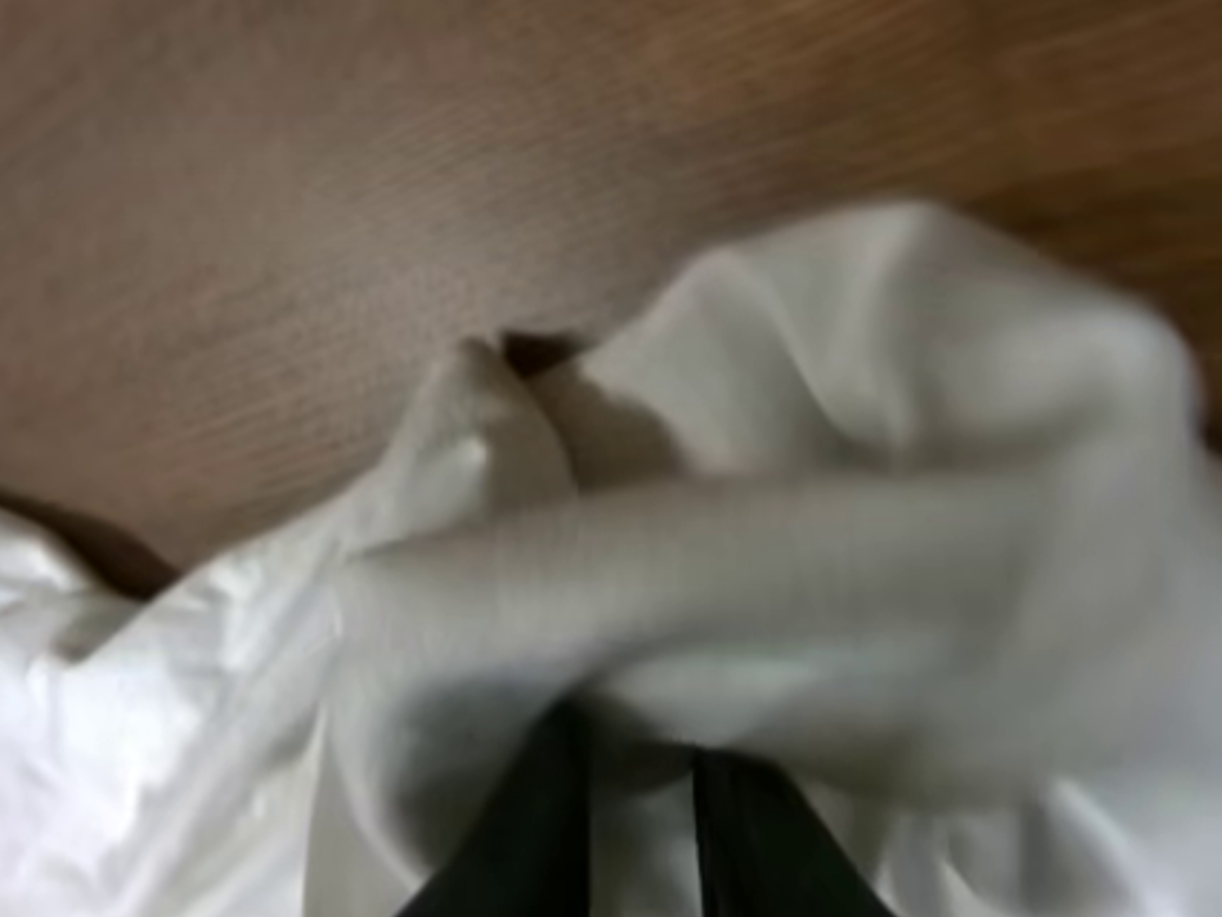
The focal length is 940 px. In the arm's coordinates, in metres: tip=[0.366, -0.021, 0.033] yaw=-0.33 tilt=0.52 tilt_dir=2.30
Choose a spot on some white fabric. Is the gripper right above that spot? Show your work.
White fabric: at (852, 530)
Where the gripper would land: (674, 737)
Gap right in the picture ≈ 0.014 m
Gap up in the picture ≈ 0.022 m
Picture right, in the arm's axes = (cos(yaw), sin(yaw)) = (cos(-0.33), sin(-0.33)) = (0.946, -0.324)
Picture up, in the arm's axes = (-sin(yaw), cos(yaw)) = (0.324, 0.946)
Move = gap right × picture right + gap up × picture up = 0.014 × (0.946, -0.324) + 0.022 × (0.324, 0.946) = (0.020, 0.016) m
Goal = tip + move = (0.366, -0.021) + (0.020, 0.016) = (0.386, -0.005) m
Distance to move = √(0.020² + 0.016²) = 0.026 m
Lined up (within 0.02 m)? 0.026 ≥ 0.02, so no
